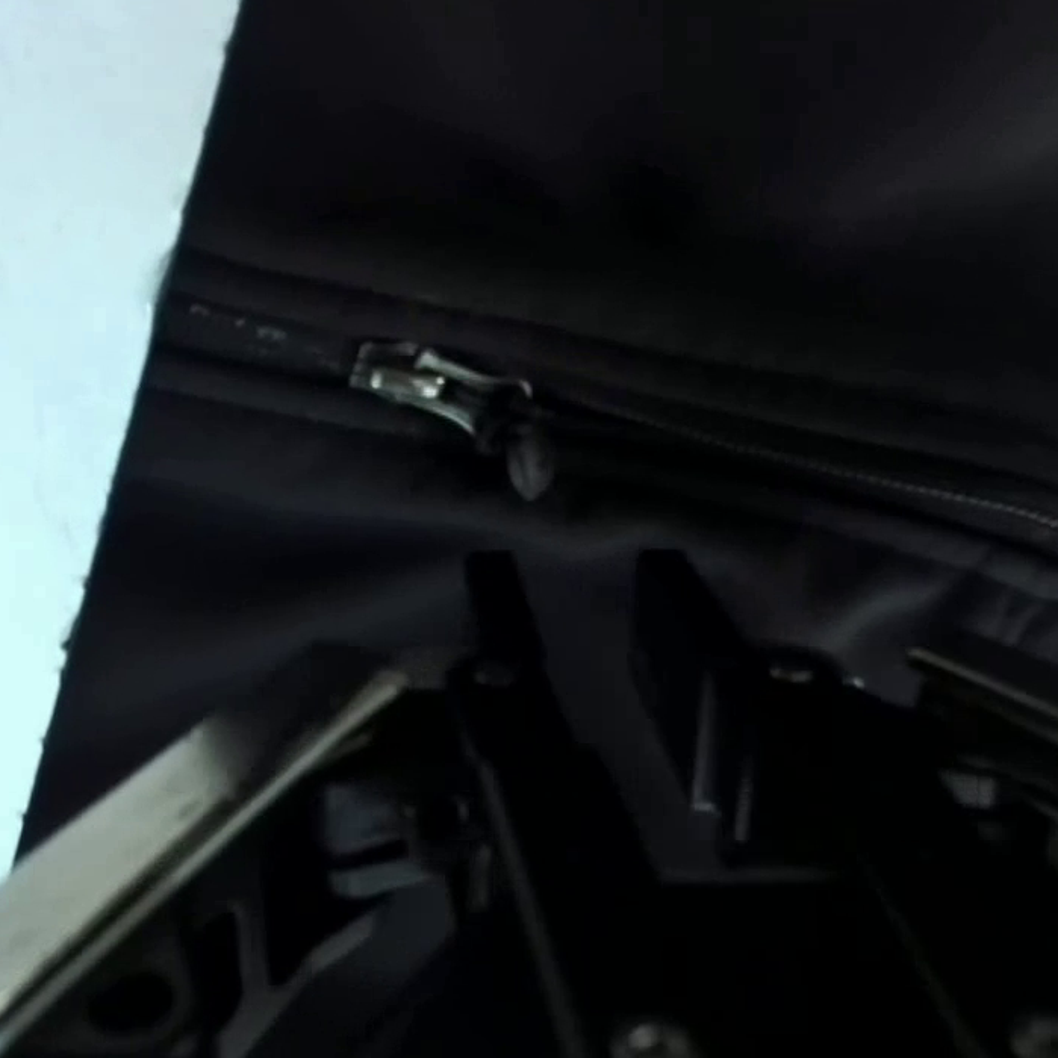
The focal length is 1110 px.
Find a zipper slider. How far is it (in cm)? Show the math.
Position in the image: (406, 374)
Opposite edges: (374, 342), (551, 455)
Size in pixels = √((551 − 374)² + (455 − 342)²) = 210 px
Physical size ≈ 3.3 cm
Distance = focal length × physical size / size in pixels = 1110 × 3.3 / 210 = 17.4 cm
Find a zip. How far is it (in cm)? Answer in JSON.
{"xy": [507, 412], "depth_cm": 17.3}
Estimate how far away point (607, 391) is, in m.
0.17
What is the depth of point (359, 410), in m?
0.17
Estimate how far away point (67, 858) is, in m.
0.10
